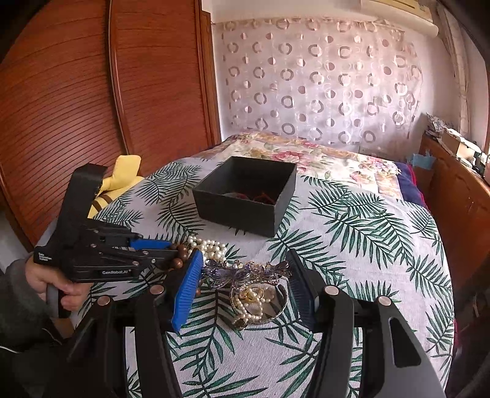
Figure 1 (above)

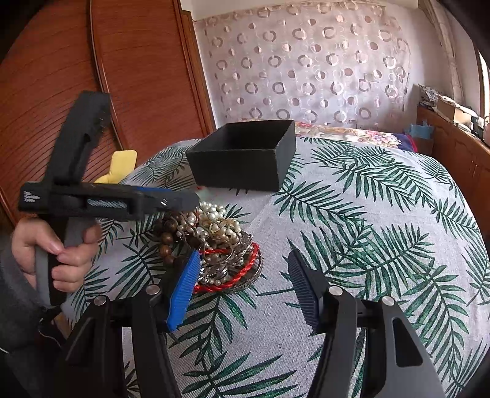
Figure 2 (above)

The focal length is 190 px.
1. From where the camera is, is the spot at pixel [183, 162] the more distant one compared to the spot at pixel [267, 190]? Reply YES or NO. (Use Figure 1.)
YES
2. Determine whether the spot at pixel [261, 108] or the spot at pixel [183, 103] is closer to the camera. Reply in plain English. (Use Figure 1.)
The nearer one is the spot at pixel [183, 103].
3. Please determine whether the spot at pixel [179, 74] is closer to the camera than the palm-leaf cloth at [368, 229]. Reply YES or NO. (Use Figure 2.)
NO
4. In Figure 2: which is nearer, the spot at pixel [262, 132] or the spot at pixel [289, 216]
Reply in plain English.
Looks like the spot at pixel [289, 216].
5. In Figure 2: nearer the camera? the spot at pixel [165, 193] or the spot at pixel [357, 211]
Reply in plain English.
Looks like the spot at pixel [165, 193].
